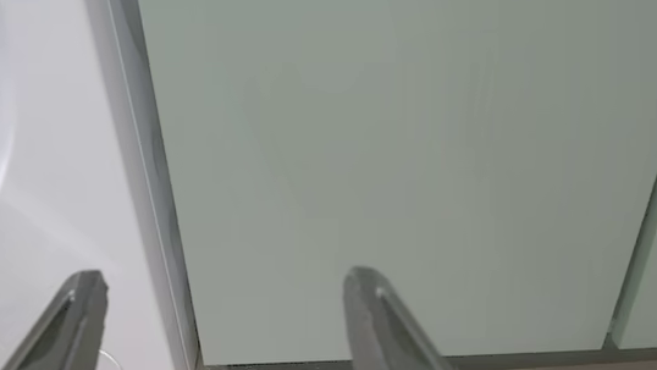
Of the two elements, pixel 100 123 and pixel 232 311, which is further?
pixel 232 311

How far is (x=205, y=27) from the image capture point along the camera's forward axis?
0.477 metres

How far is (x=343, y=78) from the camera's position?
510 millimetres

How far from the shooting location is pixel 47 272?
0.558 meters

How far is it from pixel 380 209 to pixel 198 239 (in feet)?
0.576

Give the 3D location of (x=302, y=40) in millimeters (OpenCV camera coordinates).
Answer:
(-22, -113, 491)

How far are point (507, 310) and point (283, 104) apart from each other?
0.328 meters

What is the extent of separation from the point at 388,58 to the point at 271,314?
286 millimetres

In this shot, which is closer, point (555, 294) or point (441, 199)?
point (441, 199)

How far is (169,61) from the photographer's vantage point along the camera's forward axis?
0.485 m

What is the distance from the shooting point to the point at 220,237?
57.2 centimetres

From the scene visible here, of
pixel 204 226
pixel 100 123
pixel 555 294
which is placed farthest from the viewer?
pixel 555 294

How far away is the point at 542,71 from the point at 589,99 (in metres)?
0.050

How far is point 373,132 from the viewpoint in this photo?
536 millimetres

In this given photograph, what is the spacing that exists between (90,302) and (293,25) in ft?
1.367

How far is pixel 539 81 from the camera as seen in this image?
1.747 feet

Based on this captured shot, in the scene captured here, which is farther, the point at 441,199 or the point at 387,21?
the point at 441,199

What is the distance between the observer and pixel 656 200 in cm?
60.4

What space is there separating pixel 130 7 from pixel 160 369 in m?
0.388

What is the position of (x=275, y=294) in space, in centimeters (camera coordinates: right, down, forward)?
(-5.4, 11.4, 61.1)

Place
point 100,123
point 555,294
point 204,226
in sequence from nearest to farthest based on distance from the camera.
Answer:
1. point 100,123
2. point 204,226
3. point 555,294

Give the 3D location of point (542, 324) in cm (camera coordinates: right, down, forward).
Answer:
(22.3, 14.9, 66.4)

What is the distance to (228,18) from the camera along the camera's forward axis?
1.563ft
